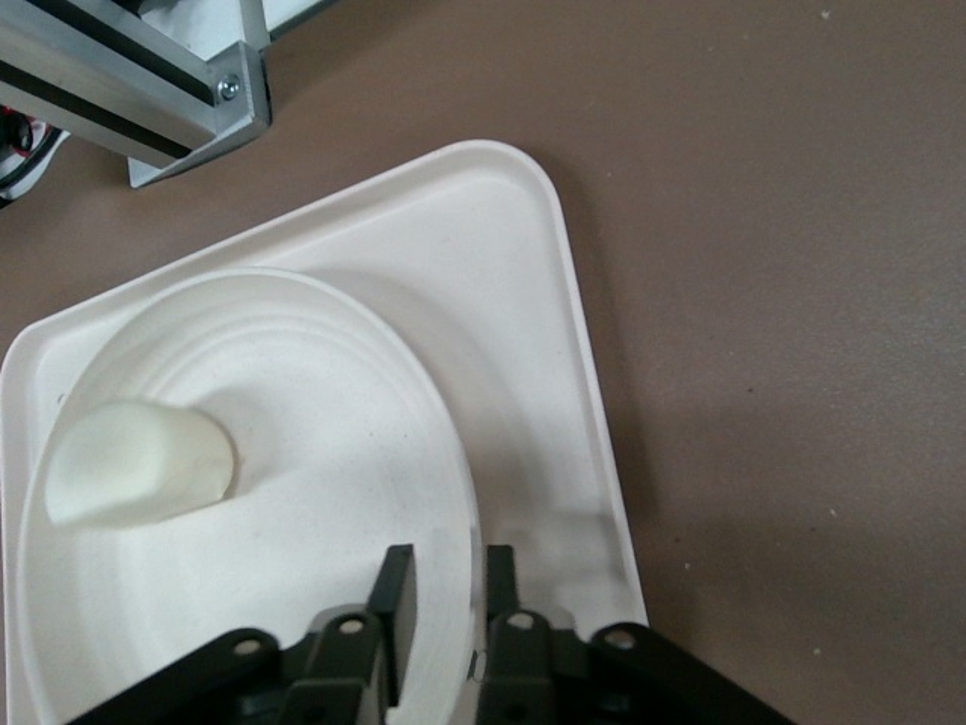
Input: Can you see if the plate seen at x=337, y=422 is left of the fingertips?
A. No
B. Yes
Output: B. Yes
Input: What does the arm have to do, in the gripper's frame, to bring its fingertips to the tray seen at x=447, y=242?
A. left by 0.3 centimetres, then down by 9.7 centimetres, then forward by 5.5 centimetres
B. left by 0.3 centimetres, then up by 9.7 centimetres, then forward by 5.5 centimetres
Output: B. left by 0.3 centimetres, then up by 9.7 centimetres, then forward by 5.5 centimetres
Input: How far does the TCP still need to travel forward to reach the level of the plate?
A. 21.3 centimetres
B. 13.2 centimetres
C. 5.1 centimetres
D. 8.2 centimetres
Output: C. 5.1 centimetres
